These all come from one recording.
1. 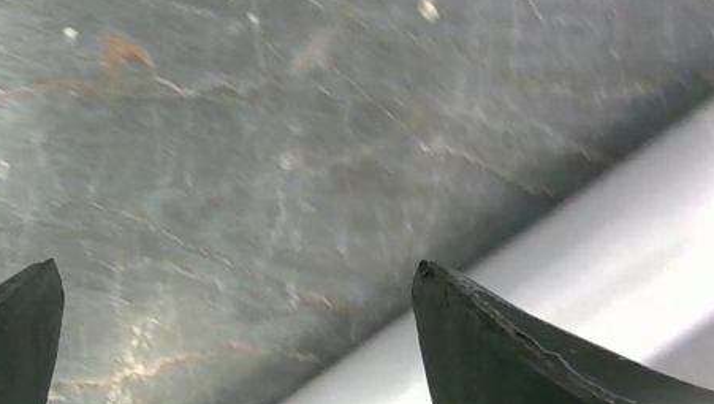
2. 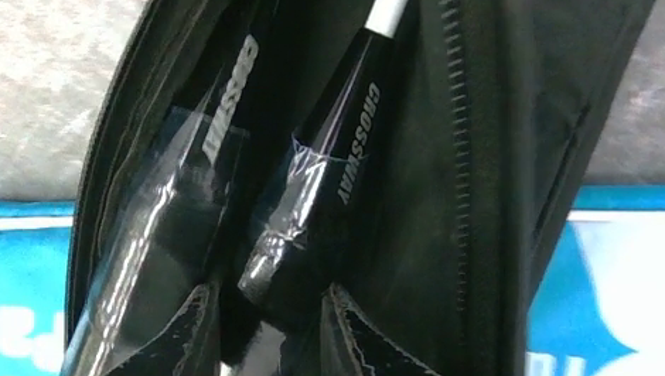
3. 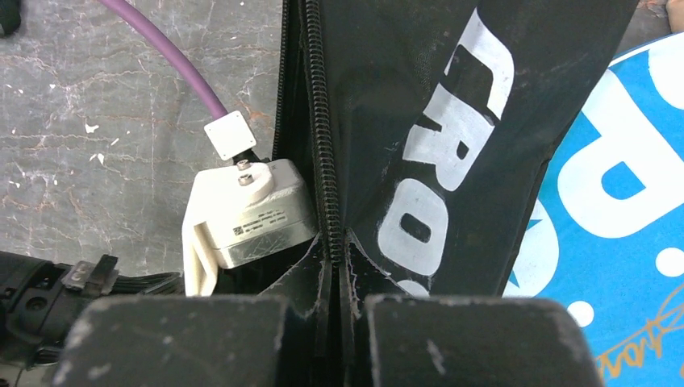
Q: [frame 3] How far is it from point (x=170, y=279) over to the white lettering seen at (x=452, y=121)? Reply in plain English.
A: Measured in 3D, the distance from point (x=170, y=279) to the white lettering seen at (x=452, y=121) is 18.4 centimeters.
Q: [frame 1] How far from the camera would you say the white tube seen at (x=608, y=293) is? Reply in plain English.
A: Along the camera's viewing axis, the white tube seen at (x=608, y=293) is 26.5 centimeters out.
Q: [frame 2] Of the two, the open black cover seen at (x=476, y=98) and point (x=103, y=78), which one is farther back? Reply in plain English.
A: In terms of distance to the camera, between the open black cover seen at (x=476, y=98) and point (x=103, y=78) the larger belongs to point (x=103, y=78).
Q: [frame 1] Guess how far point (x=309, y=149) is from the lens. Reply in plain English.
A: Point (x=309, y=149) has a depth from the camera of 28.6 centimeters.
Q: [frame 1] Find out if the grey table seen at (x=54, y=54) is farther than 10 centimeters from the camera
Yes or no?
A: Yes.
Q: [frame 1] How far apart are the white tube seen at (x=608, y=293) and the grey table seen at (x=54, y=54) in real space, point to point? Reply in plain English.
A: A straight line from the white tube seen at (x=608, y=293) to the grey table seen at (x=54, y=54) would be 22.9 centimeters long.
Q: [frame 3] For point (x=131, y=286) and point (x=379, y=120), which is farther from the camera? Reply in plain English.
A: Seen from the camera, of point (x=131, y=286) and point (x=379, y=120) the further one is point (x=379, y=120).
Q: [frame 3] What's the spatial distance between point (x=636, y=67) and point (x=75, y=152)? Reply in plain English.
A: A string stretched from point (x=636, y=67) to point (x=75, y=152) would measure 40.9 centimeters.
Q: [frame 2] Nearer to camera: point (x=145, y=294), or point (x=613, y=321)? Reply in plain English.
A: Comparing point (x=145, y=294) and point (x=613, y=321), the smaller distance from the camera belongs to point (x=145, y=294).
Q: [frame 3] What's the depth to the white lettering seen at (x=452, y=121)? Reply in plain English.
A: The depth at the white lettering seen at (x=452, y=121) is 21.7 centimeters.
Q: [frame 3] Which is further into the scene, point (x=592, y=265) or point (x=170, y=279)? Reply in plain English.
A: When point (x=592, y=265) and point (x=170, y=279) are compared by camera distance, the farther is point (x=592, y=265).
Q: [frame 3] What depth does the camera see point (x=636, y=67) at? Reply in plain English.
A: Point (x=636, y=67) sits 22.4 centimeters from the camera.
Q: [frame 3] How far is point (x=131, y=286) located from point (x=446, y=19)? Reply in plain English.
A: The straight-line distance between point (x=131, y=286) and point (x=446, y=19) is 22.7 centimeters.
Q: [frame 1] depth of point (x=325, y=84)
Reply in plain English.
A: The depth of point (x=325, y=84) is 28.3 centimeters.
